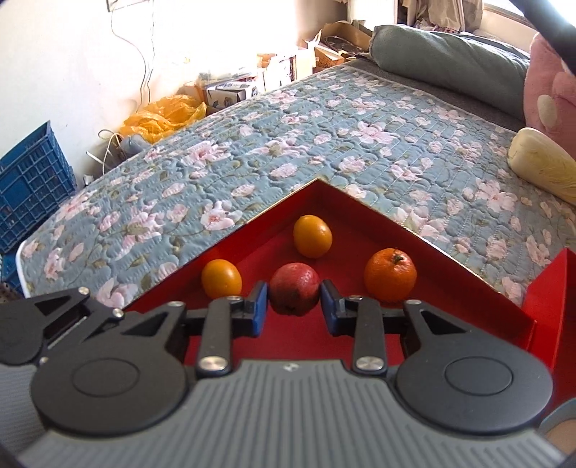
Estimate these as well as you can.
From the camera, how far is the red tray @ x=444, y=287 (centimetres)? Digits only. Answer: 19.3
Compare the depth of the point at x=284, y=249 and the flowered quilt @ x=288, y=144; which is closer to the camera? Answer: point at x=284, y=249
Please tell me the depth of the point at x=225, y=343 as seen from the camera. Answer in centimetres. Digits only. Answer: 6.6
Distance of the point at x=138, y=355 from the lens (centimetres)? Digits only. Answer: 5.3
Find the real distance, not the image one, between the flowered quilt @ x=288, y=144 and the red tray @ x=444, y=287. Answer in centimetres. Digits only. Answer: 26.9
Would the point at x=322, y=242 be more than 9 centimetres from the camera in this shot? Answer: yes
